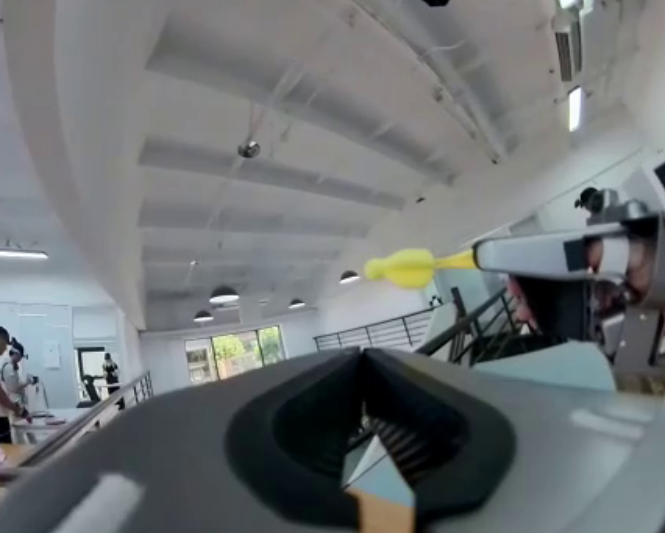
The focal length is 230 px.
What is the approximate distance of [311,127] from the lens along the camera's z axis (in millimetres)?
2801

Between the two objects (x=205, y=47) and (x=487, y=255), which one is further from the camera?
(x=205, y=47)

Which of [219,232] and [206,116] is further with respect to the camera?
[219,232]

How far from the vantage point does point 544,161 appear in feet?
11.454

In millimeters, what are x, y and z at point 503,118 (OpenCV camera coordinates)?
(2905, -2483, 2939)

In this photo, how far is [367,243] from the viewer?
22.514ft

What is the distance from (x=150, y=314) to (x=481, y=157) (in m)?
9.789

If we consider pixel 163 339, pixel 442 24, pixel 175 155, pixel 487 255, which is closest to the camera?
pixel 487 255

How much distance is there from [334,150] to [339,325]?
19.900 feet

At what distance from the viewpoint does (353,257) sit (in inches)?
287.32

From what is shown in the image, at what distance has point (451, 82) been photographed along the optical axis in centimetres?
205.2

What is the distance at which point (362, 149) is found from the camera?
11.440 ft

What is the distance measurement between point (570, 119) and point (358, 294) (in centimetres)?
679.9

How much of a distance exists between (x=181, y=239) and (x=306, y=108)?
12.760 ft

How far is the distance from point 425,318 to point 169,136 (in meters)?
6.596

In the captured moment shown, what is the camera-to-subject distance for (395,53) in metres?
1.681

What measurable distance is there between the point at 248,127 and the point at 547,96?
4.778m

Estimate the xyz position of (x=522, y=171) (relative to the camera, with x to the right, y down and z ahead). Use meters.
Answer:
(4.037, -1.941, 3.858)

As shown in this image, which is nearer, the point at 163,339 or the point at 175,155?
the point at 175,155

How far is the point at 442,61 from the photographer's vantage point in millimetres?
1799

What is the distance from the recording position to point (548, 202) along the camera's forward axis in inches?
142.17

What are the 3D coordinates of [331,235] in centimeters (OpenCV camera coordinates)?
(-2.6, -80.7, 613.0)

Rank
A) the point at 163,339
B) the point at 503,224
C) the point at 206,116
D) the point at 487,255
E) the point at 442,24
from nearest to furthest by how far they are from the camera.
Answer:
the point at 487,255, the point at 442,24, the point at 206,116, the point at 503,224, the point at 163,339
